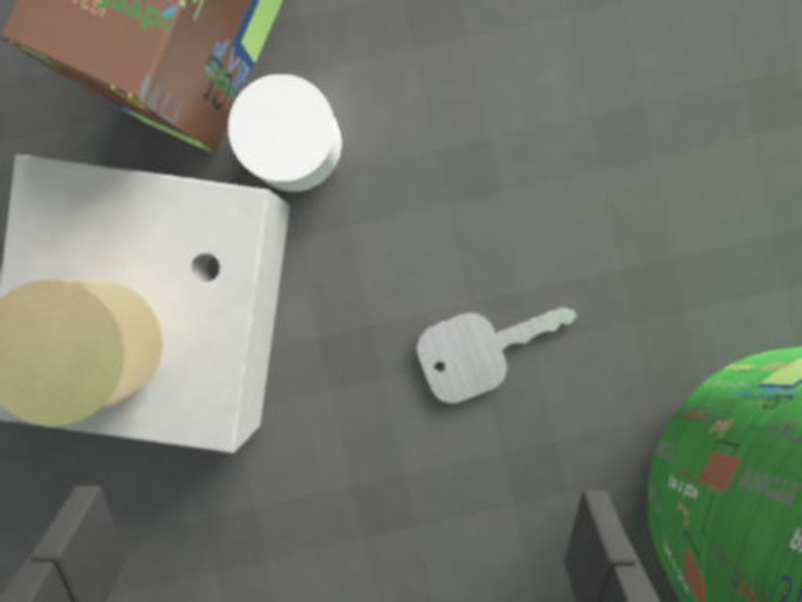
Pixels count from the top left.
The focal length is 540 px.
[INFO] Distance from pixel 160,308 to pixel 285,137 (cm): 6.2 centimetres
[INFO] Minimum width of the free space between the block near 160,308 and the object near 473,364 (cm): 4.9 centimetres
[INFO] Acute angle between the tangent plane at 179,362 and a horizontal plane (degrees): 0°
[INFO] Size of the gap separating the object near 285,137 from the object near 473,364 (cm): 6.1 centimetres
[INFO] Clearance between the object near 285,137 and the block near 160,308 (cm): 0.5 centimetres
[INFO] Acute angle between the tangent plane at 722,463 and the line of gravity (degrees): 11°
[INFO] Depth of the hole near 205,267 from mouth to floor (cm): 1.3 centimetres
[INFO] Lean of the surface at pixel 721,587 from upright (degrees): 10°
